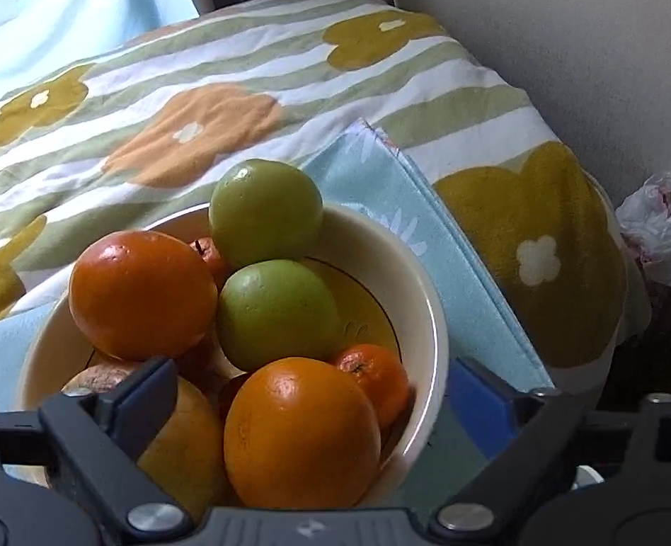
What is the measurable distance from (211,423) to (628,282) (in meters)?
0.591

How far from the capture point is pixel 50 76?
1056mm

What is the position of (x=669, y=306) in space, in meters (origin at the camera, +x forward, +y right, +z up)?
(0.610, 0.454, -0.052)

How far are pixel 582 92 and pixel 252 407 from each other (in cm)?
79.9

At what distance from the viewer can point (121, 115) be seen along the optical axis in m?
0.860

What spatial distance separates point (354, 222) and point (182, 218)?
97mm

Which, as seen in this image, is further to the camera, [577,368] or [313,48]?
[313,48]

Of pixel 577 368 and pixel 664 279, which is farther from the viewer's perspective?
pixel 664 279

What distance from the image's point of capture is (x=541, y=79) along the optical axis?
84.7cm

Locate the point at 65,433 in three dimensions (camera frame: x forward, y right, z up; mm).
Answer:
(75, -44, -27)

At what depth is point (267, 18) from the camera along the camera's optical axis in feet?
3.334

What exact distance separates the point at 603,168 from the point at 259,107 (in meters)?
0.564

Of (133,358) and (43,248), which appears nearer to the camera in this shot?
(133,358)

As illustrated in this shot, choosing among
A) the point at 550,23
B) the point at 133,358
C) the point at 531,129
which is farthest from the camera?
the point at 550,23

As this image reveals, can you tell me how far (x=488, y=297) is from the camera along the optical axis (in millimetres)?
233

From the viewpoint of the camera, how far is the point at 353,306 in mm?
250

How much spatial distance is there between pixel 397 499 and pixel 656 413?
0.136m

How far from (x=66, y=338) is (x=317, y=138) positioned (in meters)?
0.492

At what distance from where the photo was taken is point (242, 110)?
30.31 inches

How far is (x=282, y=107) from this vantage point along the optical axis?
2.504ft

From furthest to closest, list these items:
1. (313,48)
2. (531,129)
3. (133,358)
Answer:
(313,48), (531,129), (133,358)

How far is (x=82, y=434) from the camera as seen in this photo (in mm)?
76

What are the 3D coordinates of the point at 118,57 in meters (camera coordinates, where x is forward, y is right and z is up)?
(1.007, -0.469, 0.466)
